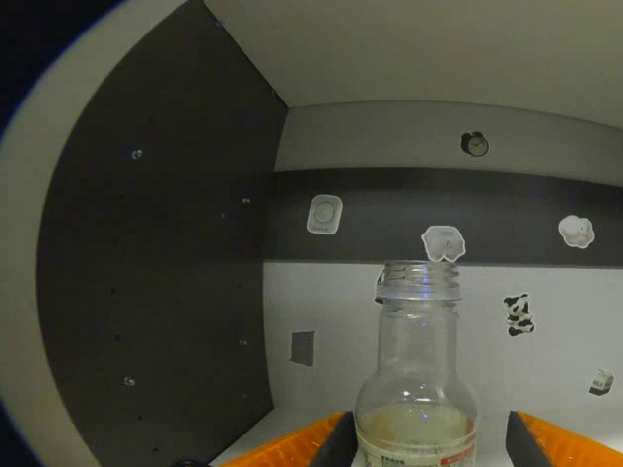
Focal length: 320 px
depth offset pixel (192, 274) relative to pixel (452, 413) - 146 millimeters.
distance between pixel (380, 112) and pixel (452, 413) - 346 millimeters.
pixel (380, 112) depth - 342 millimeters.
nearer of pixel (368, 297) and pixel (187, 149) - Pixel (187, 149).
